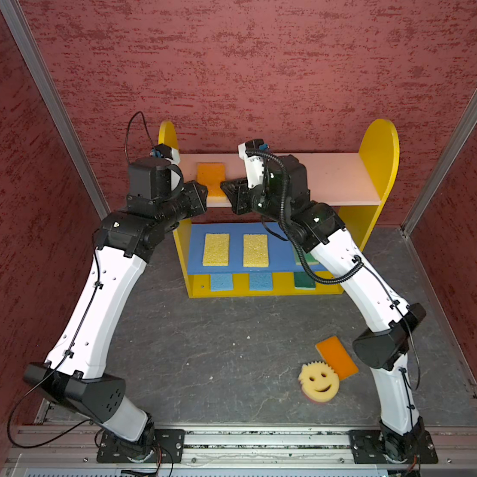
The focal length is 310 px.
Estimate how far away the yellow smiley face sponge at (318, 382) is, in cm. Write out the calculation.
True span ≈ 9.7 cm
Edge pixels: (305, 394), (331, 369)
Span in pixels = sqrt((331 - 305)^2 + (394 - 369)^2) = 36 px
Depth = focal length * true span / span in pixels = 310 * 9.7 / 36 = 83.5 cm
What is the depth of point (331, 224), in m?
0.552
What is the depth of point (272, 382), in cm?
85.7
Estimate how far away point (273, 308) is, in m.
1.008
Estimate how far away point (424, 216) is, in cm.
118.3
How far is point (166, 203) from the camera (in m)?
0.553
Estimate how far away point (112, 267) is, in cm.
45.1
